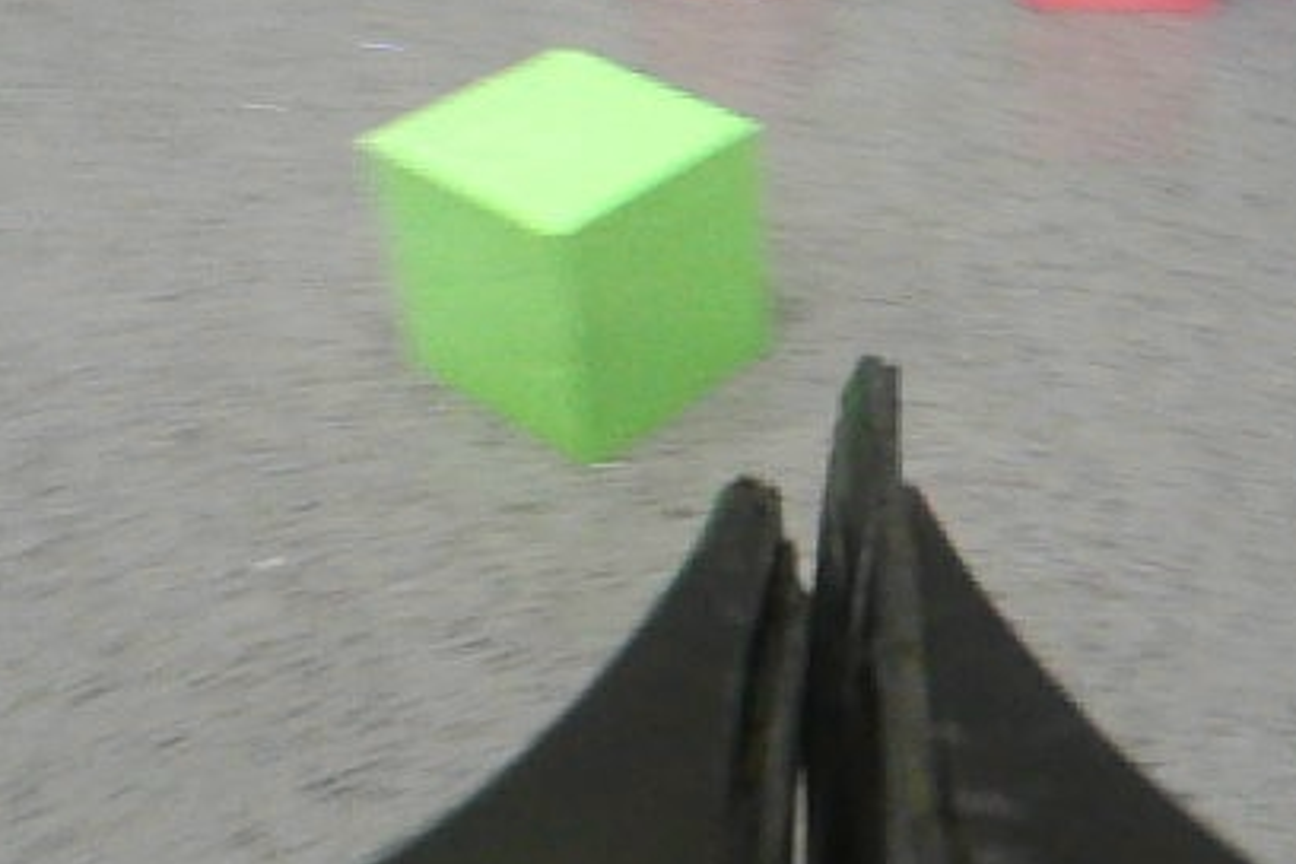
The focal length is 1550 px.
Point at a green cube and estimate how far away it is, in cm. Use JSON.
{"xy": [570, 201], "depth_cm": 31.3}
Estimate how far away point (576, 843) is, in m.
0.069
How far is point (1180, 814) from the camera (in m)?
0.076
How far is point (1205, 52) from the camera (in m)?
0.511
